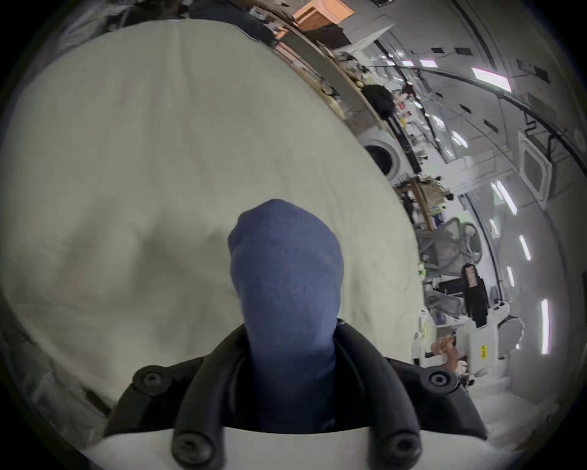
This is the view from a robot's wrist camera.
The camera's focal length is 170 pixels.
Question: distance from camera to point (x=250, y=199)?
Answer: 23 centimetres.

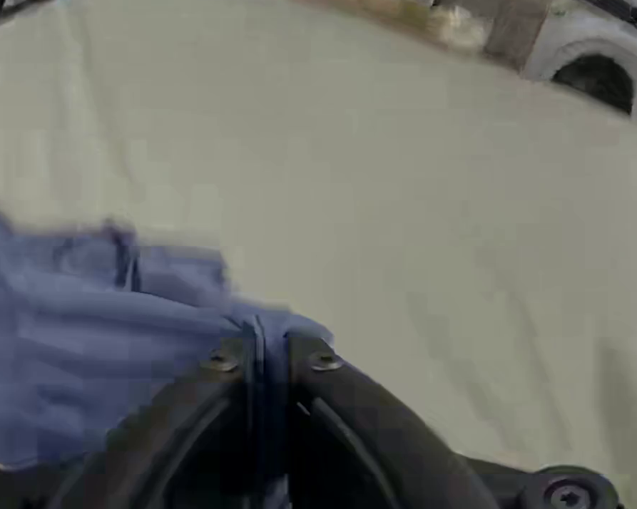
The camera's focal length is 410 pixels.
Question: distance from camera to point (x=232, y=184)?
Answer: 37 centimetres.

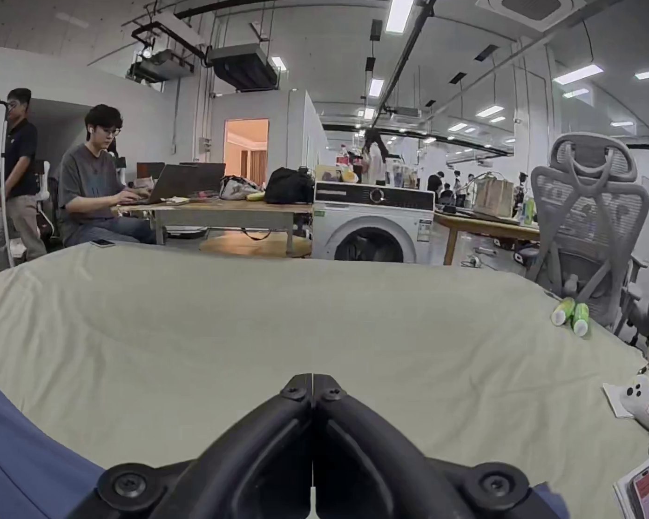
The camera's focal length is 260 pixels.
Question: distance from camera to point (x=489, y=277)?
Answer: 86 centimetres.

